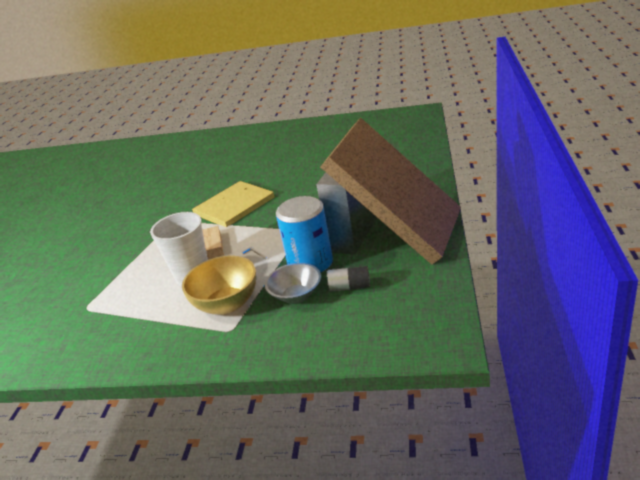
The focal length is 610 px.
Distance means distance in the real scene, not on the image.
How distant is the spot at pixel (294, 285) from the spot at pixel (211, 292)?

13.4 cm

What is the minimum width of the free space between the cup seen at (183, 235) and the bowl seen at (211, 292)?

1.1 cm

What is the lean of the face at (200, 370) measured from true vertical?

90 deg

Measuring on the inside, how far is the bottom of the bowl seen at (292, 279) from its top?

2.6 cm

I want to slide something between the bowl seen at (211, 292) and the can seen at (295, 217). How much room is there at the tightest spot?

5.8 cm

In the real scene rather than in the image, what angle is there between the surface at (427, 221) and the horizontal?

45 deg

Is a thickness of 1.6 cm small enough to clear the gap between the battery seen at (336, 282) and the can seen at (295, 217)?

yes

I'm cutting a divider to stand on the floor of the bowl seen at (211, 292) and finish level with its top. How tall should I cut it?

4.4 cm

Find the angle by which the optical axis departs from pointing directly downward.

58 deg

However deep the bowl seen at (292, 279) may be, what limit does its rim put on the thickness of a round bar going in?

7.9 cm

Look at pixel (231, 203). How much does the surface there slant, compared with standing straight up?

90 deg

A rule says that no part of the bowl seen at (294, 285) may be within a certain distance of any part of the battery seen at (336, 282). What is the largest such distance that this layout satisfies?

1.0 cm

